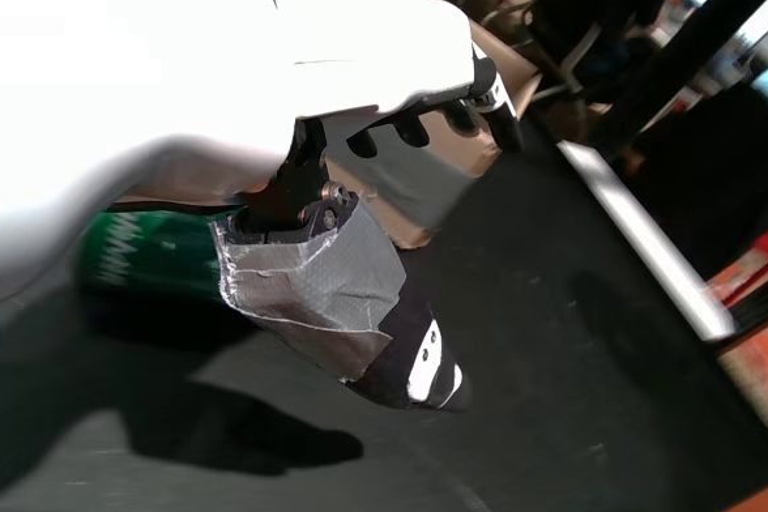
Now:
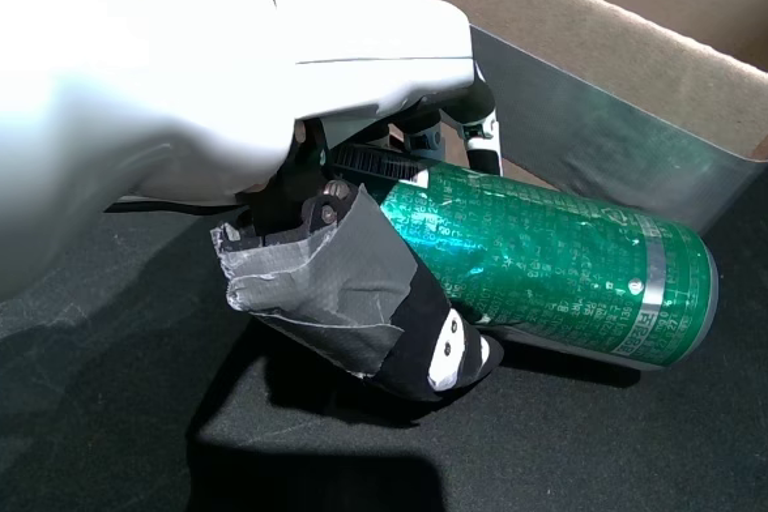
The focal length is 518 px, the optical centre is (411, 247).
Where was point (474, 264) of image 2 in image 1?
hidden
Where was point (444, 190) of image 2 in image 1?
hidden
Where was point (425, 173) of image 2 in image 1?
hidden
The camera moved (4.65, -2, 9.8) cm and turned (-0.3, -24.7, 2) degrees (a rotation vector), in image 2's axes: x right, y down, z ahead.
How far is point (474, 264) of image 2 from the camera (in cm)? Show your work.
Same point in image 1: hidden, so can't triangulate
Depth by eye ≈ 14.8 cm
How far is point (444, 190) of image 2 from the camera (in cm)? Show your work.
Same point in image 1: hidden, so can't triangulate
Depth by eye ≈ 15.2 cm
